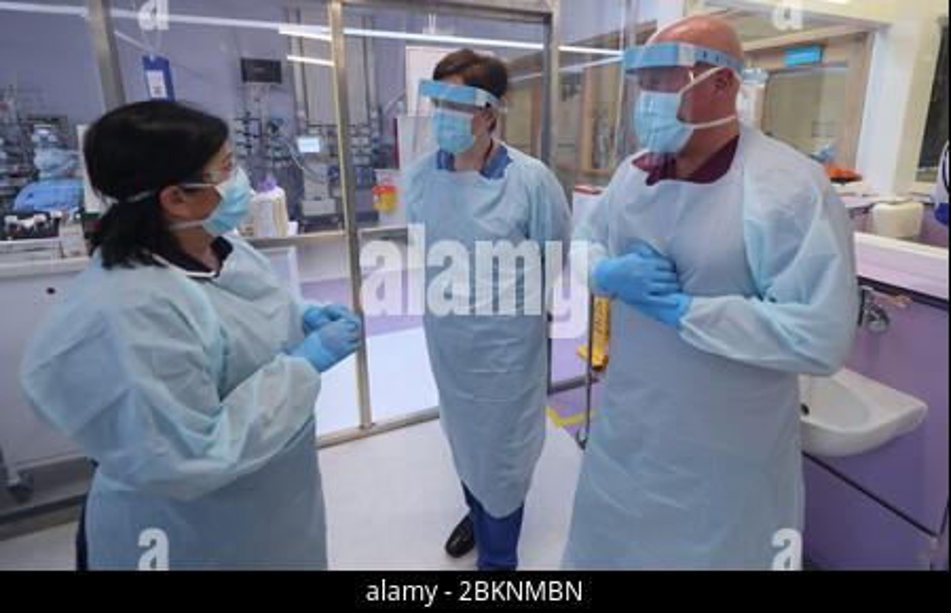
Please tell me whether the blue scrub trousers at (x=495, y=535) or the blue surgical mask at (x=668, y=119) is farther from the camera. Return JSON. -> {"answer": "blue scrub trousers"}
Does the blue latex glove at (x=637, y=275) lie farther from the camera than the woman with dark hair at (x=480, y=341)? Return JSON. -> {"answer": false}
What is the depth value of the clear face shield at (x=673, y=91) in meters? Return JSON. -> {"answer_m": 1.2}
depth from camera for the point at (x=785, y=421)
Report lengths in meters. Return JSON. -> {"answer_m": 1.3}
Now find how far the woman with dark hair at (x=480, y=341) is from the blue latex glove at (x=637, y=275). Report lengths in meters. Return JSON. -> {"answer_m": 0.7}
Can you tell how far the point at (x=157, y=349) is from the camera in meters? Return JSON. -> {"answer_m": 1.0}
